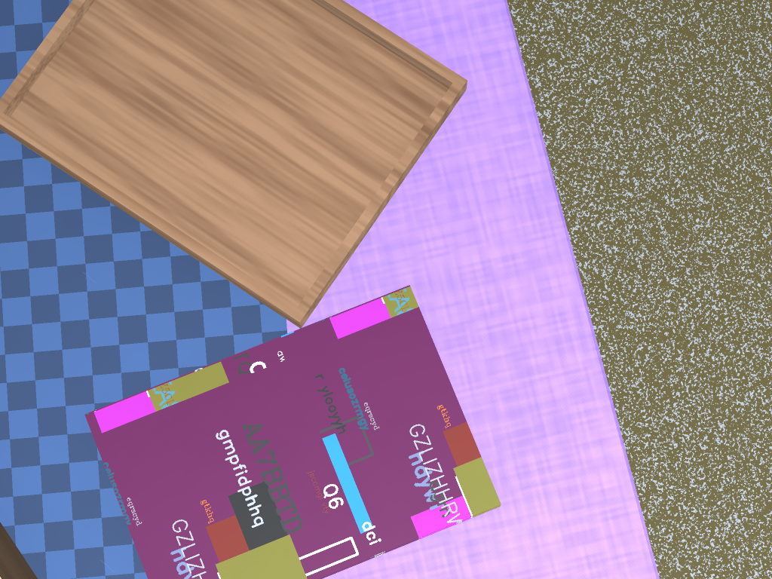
Question: am i right that the spot at [700, 139] is further from camera than the book located at [296, 452]
True or false?
Answer: true

Question: What's the distance to the spot at [60, 96] from the camera position? Answer in m.
Answer: The camera is 1.44 m from the spot at [60, 96].

Question: Which one is closer to the lens, the spot at [682, 568] or the spot at [219, 445], in this image?
Answer: The spot at [219, 445] is nearer the lens.

Question: How far back from the lens is the spot at [158, 36]? Answer in m.
Answer: 1.45 m.

Question: Tell me the distance from the camera to the spot at [498, 370]. Answer in m.
Answer: It's roughly 1.41 m from the lens.

Question: Give me the range from the camera to the spot at [333, 342]. Answer in m.
Answer: Looks like 1.41 m.

